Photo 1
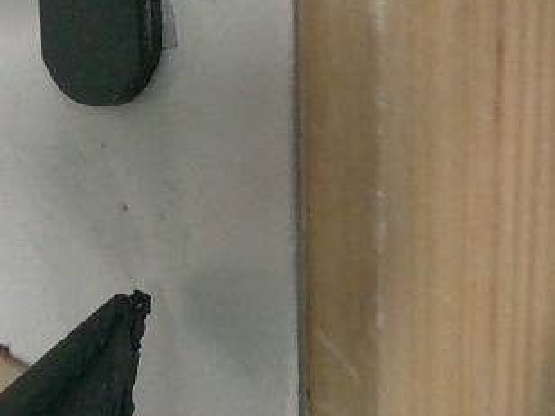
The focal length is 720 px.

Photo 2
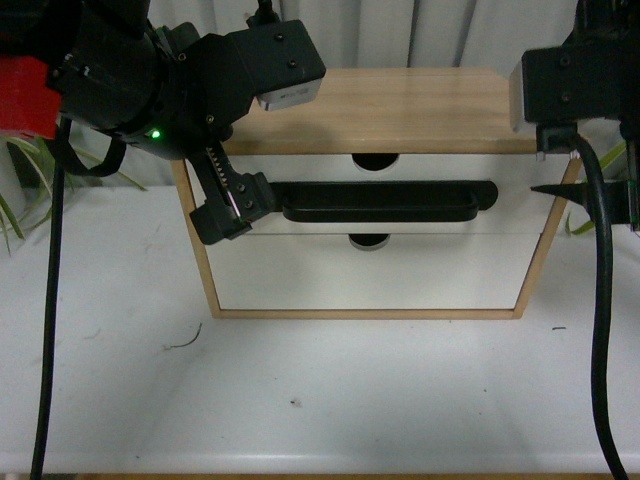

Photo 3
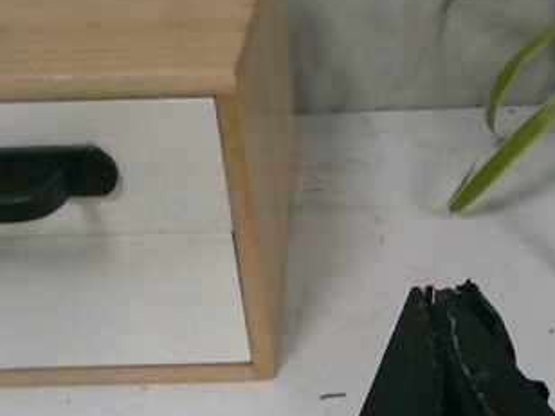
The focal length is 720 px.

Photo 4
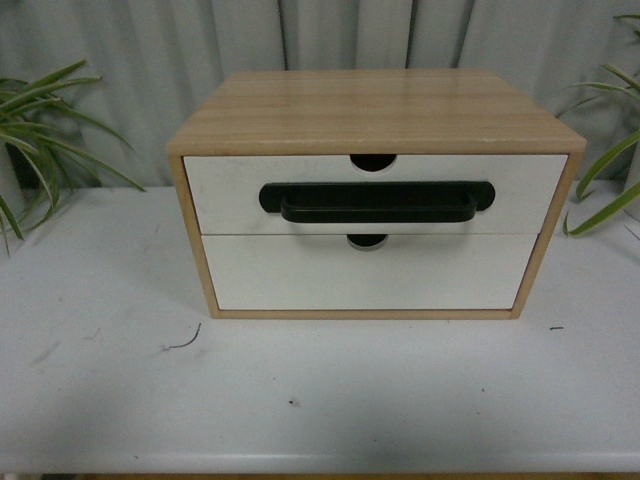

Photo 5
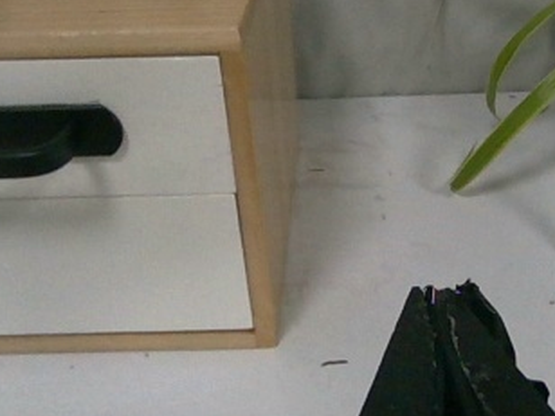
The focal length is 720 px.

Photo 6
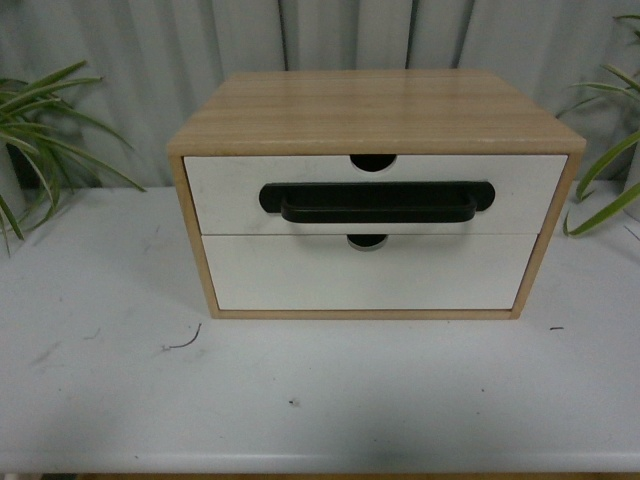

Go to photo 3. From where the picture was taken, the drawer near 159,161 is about 14.0 inches away.
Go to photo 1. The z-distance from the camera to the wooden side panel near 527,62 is 4.0 inches.
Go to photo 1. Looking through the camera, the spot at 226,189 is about 3.7 inches away.
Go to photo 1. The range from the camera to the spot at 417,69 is 3.2 inches.
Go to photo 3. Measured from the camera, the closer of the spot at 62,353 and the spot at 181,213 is the spot at 181,213.
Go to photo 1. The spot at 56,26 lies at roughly 4.4 inches from the camera.
